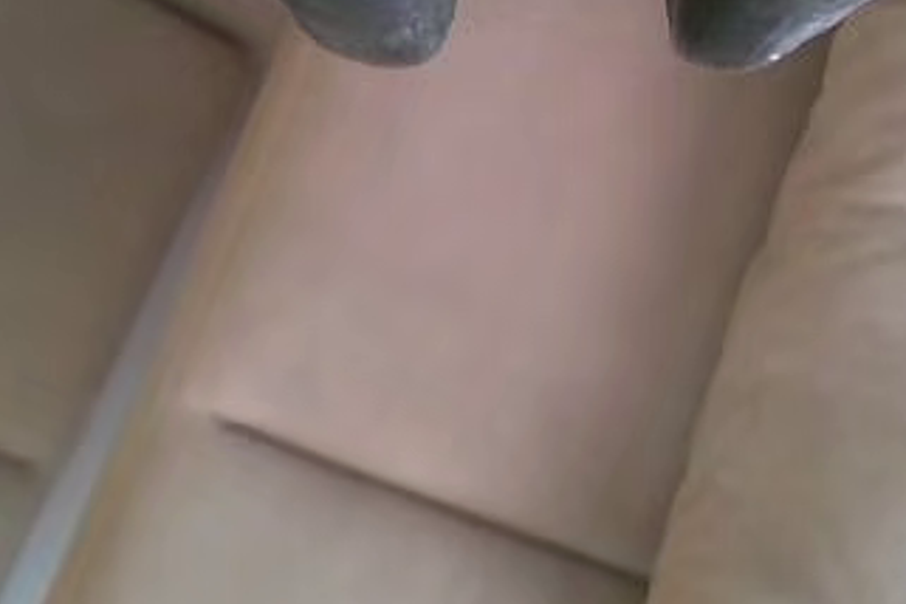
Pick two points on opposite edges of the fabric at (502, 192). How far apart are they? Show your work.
Actual span ≈ 32.7 cm
Edges: (271, 113), (737, 274)
Span in the image = √((737 − 271)² + (274 − 113)²) = 493 px
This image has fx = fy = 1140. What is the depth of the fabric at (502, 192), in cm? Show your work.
Depth = focal length × actual span / span in the image = 1140 × 32.7 / 493 = 75.6 cm
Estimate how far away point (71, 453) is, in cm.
98.0
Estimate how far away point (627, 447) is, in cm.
74.5
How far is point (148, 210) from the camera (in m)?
0.989
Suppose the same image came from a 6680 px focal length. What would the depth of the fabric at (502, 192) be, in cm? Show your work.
Depth = focal length × actual span / span in the image = 6680 × 32.7 / 493 = 443.1 cm
